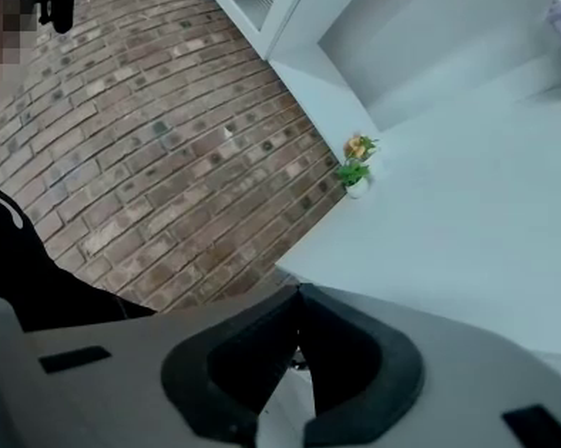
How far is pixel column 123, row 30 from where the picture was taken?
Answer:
0.487m
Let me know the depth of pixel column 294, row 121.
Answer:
0.734m
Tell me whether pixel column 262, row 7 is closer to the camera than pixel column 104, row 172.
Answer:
yes
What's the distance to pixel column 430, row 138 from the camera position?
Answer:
0.490m
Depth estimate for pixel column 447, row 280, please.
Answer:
0.198m
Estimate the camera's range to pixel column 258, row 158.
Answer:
0.685m
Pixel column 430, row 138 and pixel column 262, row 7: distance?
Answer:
0.609m
